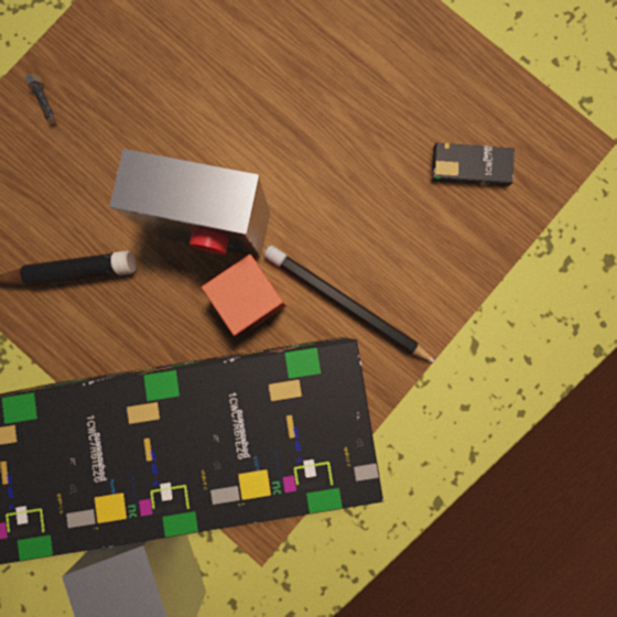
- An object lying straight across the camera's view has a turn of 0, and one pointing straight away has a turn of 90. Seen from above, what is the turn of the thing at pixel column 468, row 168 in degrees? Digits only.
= 4
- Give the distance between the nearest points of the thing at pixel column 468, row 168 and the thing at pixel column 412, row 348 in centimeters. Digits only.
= 10.2
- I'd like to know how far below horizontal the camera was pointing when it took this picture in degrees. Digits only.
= 87
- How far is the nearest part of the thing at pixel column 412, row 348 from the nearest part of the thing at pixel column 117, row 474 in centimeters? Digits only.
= 1.5
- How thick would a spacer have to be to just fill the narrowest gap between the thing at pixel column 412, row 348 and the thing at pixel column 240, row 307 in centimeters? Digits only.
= 0.6
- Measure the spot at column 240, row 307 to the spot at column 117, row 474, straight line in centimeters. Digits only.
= 10.5
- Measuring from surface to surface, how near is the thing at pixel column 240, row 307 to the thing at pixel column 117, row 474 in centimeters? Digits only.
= 1.2
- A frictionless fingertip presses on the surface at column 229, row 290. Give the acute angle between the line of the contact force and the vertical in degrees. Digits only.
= 0
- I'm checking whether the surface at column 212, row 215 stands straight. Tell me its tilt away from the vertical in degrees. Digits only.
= 90
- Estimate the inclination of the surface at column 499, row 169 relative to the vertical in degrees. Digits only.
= 90
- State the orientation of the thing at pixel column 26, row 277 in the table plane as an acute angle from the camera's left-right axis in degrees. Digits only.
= 8
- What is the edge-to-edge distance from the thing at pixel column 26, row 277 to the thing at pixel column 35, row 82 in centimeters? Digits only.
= 10.0
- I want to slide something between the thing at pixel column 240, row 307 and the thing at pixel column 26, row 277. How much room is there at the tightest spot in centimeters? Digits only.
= 5.7
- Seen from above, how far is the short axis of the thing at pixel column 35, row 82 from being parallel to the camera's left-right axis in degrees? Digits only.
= 26
